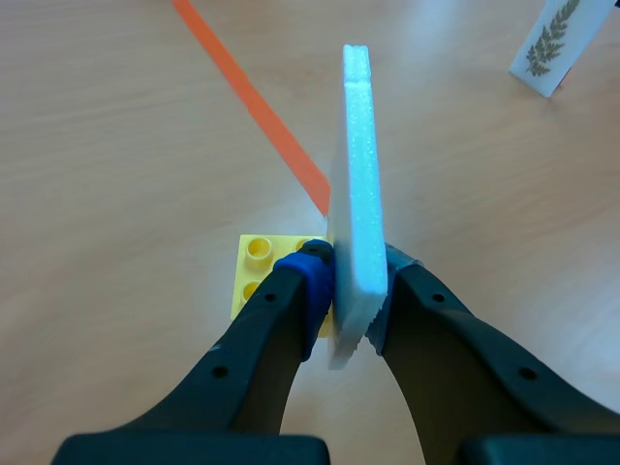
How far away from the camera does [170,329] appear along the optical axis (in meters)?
0.209

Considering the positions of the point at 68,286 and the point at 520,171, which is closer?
the point at 68,286

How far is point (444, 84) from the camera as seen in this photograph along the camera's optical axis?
1.239 feet

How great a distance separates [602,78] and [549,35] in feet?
0.347

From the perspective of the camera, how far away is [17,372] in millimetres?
190

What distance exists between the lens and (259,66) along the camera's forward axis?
36.4 centimetres

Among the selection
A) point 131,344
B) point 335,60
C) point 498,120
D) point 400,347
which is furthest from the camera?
point 335,60

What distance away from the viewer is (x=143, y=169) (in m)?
0.276

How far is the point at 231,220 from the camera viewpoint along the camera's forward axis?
10.08 inches

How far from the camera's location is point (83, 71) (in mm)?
337

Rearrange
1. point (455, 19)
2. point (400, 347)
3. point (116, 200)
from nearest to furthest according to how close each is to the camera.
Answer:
point (400, 347) → point (116, 200) → point (455, 19)

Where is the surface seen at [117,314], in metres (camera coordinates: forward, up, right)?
(0.212, -0.041, -0.109)

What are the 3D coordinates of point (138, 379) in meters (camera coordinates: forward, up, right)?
(0.193, -0.071, -0.089)

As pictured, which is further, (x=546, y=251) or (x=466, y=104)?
(x=466, y=104)

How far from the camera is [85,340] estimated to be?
0.662 feet

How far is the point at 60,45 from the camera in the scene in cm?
35.7

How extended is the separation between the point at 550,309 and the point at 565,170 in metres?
0.145

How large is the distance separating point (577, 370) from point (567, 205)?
137 mm

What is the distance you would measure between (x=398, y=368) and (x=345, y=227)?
43mm

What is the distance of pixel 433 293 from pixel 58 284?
0.217m

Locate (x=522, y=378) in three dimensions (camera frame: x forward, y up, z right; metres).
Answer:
(0.065, -0.024, 0.036)

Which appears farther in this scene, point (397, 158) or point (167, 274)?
point (397, 158)

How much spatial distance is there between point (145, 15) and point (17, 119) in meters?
0.188
